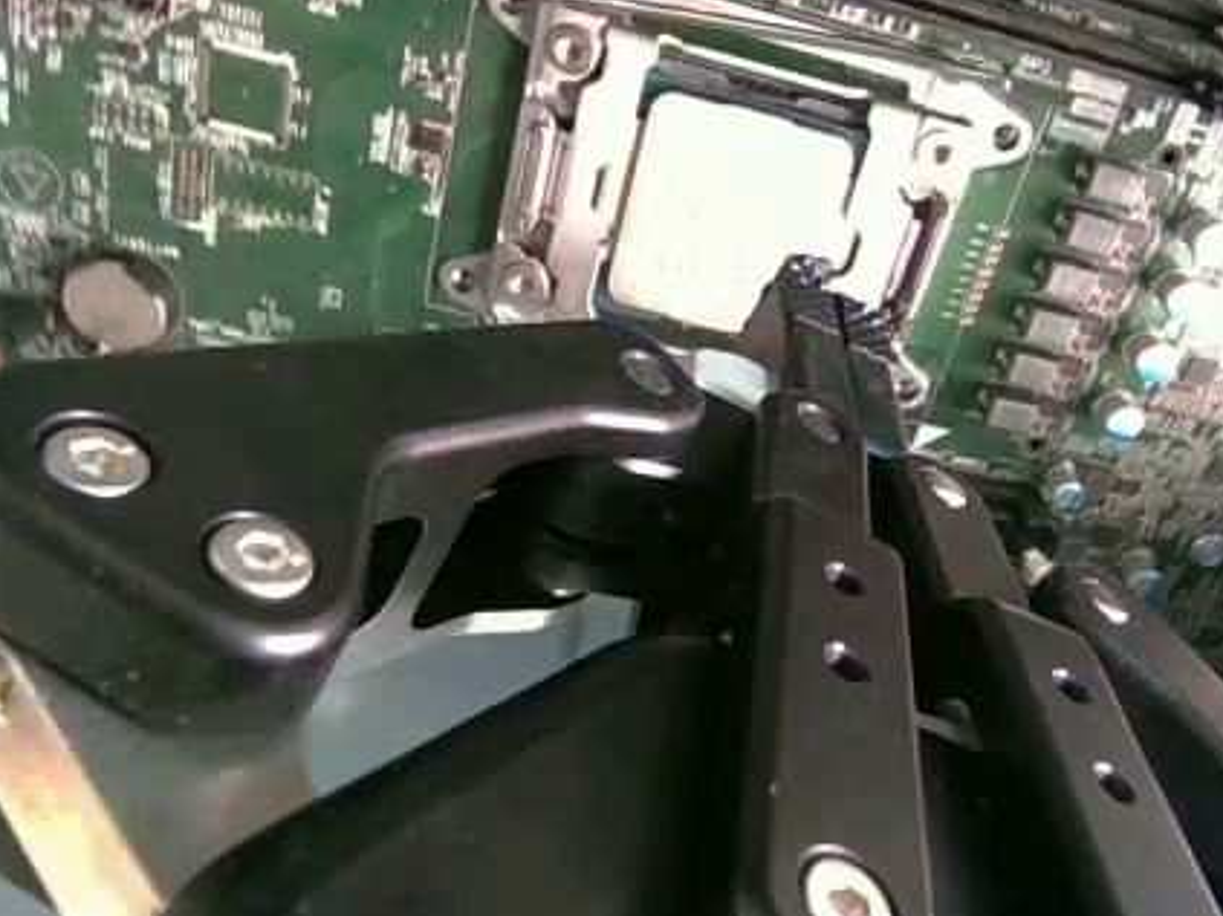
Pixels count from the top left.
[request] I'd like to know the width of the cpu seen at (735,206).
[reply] 4.2 cm
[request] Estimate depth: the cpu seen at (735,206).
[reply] 21.5 cm
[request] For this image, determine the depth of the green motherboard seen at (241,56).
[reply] 20.9 cm
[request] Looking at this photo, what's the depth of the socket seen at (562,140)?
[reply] 21.1 cm
